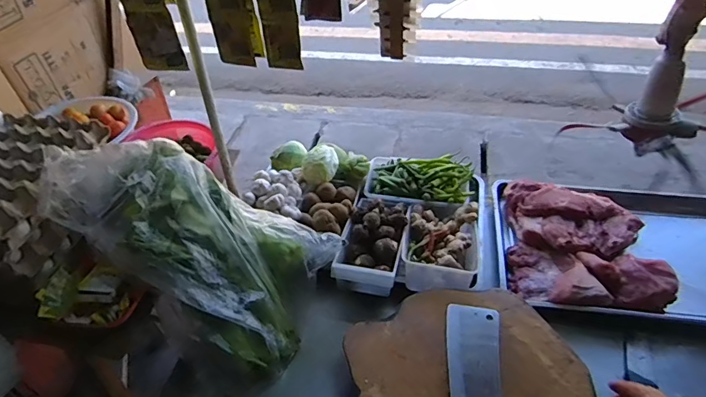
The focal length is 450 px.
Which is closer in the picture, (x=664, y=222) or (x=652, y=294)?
(x=652, y=294)

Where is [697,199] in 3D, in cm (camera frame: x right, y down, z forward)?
(86.7, 0.2, 112.3)

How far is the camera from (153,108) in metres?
1.528

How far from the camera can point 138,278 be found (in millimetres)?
757

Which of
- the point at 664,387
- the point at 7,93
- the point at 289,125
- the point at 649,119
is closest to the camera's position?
the point at 649,119

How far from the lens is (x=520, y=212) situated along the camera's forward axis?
3.571 feet

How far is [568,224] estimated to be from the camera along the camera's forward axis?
3.397 ft

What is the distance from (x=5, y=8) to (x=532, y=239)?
1.302m

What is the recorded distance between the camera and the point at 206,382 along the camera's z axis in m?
0.801

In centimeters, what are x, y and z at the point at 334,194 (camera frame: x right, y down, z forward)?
(-4.5, -0.9, 108.8)

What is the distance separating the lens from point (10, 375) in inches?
29.29

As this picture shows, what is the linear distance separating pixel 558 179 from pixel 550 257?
66.56 inches

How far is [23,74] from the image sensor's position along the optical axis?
1068mm

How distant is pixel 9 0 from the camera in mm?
1005

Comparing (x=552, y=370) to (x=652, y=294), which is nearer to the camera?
(x=552, y=370)

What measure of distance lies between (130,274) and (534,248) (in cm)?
84.2

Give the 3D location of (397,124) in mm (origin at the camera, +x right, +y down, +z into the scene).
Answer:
(291, -478, 2900)

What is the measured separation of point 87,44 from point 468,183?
3.568 feet

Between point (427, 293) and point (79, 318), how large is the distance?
0.621 meters

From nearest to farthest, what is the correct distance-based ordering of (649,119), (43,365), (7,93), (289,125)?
(649,119)
(7,93)
(43,365)
(289,125)

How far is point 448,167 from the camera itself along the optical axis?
111.6cm

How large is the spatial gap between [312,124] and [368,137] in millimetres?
373

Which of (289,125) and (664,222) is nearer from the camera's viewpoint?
(664,222)
